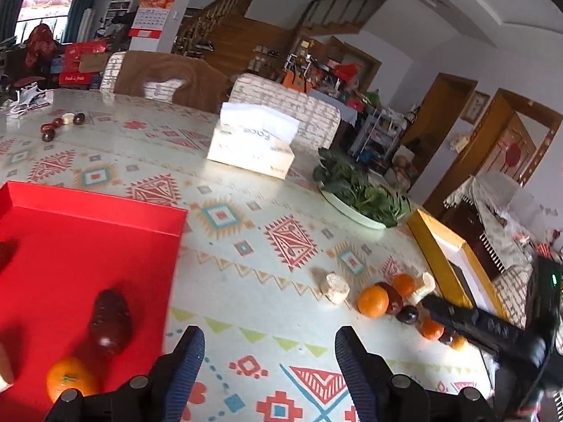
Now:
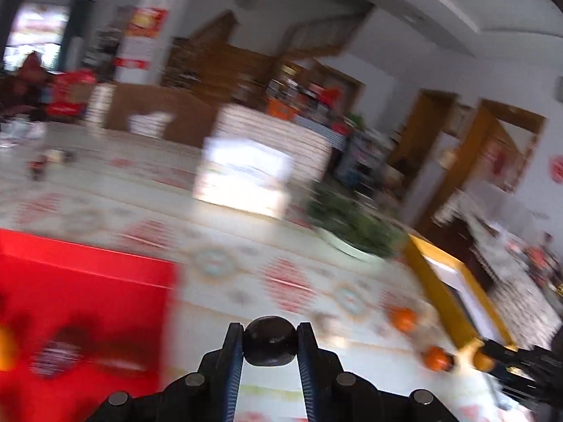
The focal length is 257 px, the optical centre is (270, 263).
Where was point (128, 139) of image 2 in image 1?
[140, 103]
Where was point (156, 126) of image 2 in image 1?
[169, 92]
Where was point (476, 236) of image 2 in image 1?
[485, 223]
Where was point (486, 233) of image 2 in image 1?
[495, 221]
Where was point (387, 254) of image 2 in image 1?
[392, 224]
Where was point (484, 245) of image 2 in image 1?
[492, 233]
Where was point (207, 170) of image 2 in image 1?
[218, 131]
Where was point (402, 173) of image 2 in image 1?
[415, 154]
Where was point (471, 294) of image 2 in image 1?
[473, 275]
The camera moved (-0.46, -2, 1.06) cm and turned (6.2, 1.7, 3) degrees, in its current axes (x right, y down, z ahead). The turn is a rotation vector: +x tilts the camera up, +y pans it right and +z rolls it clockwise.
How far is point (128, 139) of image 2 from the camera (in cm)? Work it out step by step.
Match in image 1: (140, 103)
Lens distortion: too large to triangulate
Depth: about 52.0 cm
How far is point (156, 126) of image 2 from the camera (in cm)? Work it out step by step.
Match in image 1: (169, 92)
Lens distortion: too large to triangulate
Depth: about 72.0 cm
